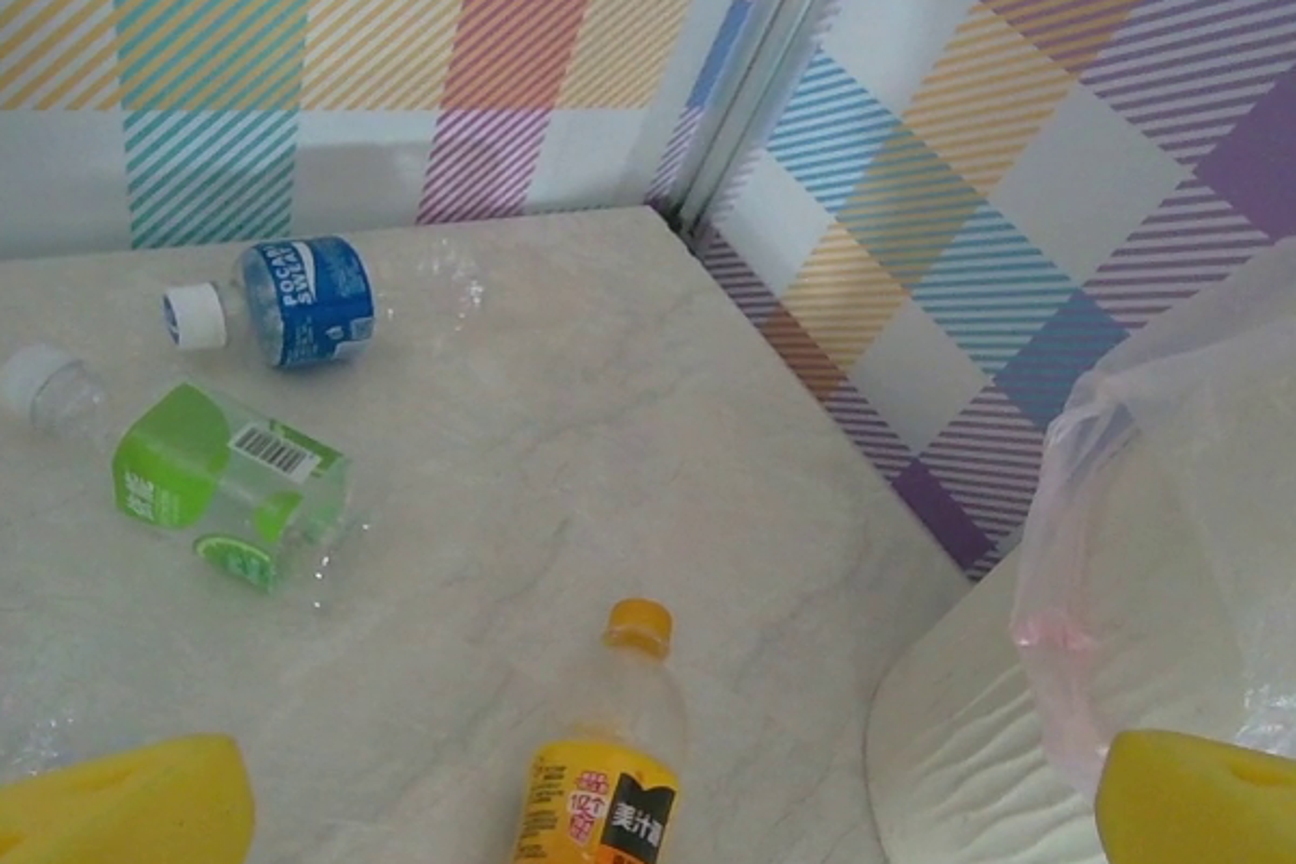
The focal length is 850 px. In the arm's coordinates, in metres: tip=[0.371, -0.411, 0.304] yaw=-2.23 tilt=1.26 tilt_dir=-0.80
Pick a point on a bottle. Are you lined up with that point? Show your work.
Bottle: at (603, 785)
Going straight down, the gripper lands: below the picture
Error right in the picture ≈ 0.067 m
Error up in the picture ≈ 0.095 m
Picture right, in the arm's axes = (cos(yaw), sin(yaw)) = (cos(-2.23), sin(-2.23)) = (-0.612, -0.790)
Picture up, in the arm's axes = (-sin(yaw), cos(yaw)) = (0.790, -0.612)
Move = error right × picture right + error up × picture up = 0.067 × (-0.612, -0.790) + 0.095 × (0.790, -0.612) = (0.034, -0.111) m
Target = tip + move = (0.371, -0.411) + (0.034, -0.111) = (0.405, -0.522) m
Distance to move = √(0.034² + (-0.111)²) = 0.116 m
Lined up (within 0.02 m)? 0.116 ≥ 0.02, so no
